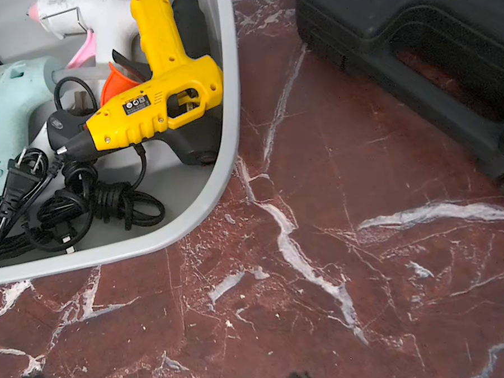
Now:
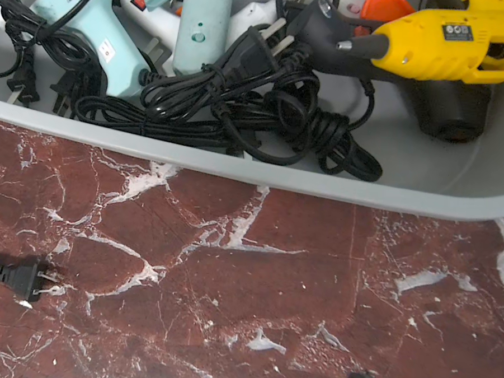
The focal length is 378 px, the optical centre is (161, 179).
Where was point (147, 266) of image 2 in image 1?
[31, 359]
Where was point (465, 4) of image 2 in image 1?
[152, 74]
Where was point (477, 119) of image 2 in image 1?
[209, 144]
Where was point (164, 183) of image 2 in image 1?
[30, 286]
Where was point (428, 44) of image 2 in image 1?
[116, 124]
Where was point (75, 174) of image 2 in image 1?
out of view
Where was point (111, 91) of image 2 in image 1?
out of view
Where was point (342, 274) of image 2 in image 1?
[169, 305]
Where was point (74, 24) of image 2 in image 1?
out of view
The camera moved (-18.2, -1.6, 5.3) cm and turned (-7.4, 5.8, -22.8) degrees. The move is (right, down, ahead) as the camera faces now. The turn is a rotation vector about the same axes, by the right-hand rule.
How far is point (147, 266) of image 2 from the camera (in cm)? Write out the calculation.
Match in image 1: (31, 359)
Lens distortion: small, but non-square pixels can throw off triangulation
Depth by eye ≈ 28.7 cm
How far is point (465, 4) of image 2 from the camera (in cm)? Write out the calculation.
Match in image 1: (152, 74)
Lens distortion: small, but non-square pixels can throw off triangulation
Depth by eye ≈ 23.0 cm
